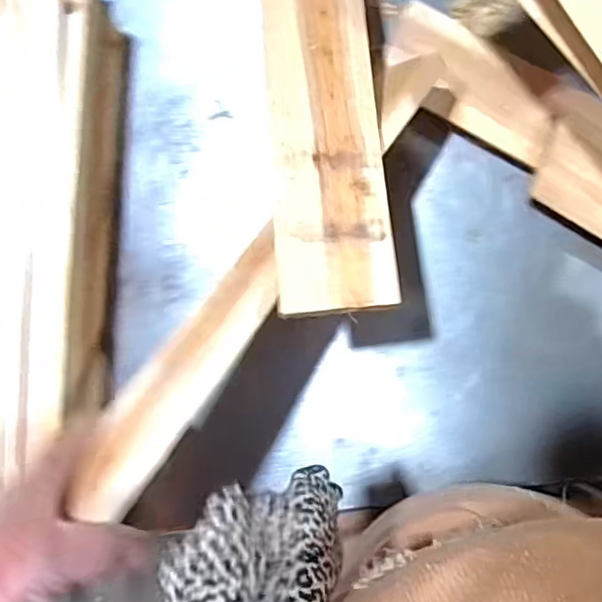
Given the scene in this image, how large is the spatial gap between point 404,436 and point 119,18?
0.474m

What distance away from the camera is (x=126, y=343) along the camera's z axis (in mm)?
596

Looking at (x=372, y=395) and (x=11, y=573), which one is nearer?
(x=11, y=573)

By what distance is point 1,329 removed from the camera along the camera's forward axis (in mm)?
532

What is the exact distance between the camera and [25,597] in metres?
0.353

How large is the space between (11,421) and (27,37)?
1.018 ft

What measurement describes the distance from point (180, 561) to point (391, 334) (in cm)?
34.9

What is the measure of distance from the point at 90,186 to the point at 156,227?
0.229 ft

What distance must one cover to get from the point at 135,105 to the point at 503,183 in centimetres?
35.7

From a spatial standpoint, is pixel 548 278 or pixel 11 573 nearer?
pixel 11 573

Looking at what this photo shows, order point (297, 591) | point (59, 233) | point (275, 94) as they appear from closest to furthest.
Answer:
point (297, 591)
point (275, 94)
point (59, 233)

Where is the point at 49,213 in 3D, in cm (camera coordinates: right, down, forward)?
(-19.7, -7.3, 52.5)

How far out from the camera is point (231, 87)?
59.1cm

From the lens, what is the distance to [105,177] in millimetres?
585

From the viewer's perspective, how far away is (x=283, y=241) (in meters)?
0.405

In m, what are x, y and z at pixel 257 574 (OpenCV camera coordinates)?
(-0.015, 0.116, 0.266)

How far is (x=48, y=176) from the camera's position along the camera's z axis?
1.715ft

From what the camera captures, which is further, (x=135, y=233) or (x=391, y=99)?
(x=135, y=233)

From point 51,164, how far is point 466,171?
1.182ft

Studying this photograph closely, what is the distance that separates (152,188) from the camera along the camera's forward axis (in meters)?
0.591

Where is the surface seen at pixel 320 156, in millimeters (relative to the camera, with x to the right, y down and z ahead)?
(17, -103, 421)

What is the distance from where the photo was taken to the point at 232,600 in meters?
0.251

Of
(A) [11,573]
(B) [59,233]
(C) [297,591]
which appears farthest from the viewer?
(B) [59,233]
